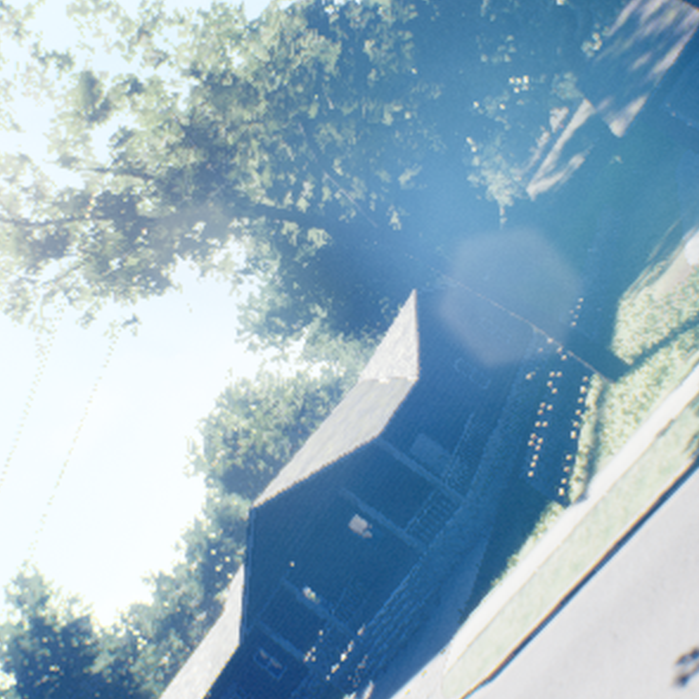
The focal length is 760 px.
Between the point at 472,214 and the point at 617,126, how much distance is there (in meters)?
29.2

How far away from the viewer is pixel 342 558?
33.8 metres

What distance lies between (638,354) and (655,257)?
25.6 feet

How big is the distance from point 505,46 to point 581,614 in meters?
48.8

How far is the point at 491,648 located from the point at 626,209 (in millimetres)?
33626

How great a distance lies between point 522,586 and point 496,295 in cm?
782

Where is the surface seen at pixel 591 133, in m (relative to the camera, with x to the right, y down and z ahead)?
(17.08, -15.45, 52.56)

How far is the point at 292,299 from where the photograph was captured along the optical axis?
46719mm

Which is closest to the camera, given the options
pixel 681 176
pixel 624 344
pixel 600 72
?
pixel 624 344

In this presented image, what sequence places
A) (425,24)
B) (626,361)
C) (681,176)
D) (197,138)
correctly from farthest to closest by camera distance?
(425,24), (681,176), (626,361), (197,138)

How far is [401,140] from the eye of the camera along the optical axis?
2334 centimetres

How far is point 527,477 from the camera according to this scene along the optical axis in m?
17.8

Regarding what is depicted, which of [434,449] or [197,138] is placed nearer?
[197,138]

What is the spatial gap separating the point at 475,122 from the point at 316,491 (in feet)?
113

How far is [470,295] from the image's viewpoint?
122 feet

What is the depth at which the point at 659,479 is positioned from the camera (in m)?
13.3

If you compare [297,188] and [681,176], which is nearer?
[681,176]

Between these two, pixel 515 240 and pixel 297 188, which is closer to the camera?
pixel 297 188

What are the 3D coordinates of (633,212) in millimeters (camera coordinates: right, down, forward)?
(15122, -7506, 40068)

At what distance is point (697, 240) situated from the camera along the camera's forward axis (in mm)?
22030

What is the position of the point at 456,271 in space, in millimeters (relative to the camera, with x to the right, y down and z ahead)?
(3020, -2322, 21371)

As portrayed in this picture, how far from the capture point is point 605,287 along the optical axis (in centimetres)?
3150

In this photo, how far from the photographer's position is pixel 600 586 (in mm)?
13284
